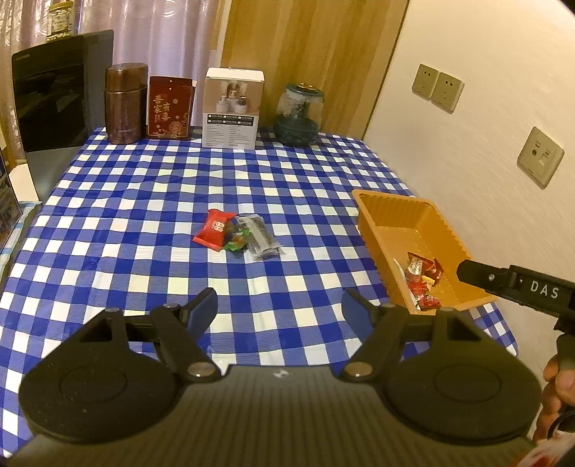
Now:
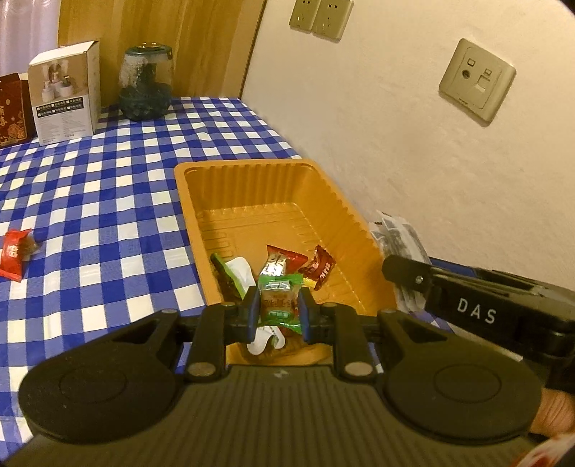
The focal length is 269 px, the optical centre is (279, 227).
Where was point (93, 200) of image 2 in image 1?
[276, 202]
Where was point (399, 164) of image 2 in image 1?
[487, 210]
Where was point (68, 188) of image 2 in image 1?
[248, 188]
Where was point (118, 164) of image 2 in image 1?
[287, 179]
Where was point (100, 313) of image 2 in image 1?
[301, 280]
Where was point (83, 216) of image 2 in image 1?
[270, 212]
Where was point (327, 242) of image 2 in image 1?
[438, 258]
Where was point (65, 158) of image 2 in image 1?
[235, 163]
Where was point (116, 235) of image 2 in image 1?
[303, 231]
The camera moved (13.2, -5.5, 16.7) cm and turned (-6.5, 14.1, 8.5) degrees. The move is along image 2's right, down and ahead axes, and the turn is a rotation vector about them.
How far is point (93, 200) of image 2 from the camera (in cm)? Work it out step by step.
Match in image 1: (276, 202)
Lens distortion: too large to triangulate
Depth ≈ 32.8 cm
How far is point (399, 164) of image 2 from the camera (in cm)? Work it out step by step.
Match in image 1: (487, 210)
Lens distortion: too large to triangulate
Depth ≈ 36.7 cm
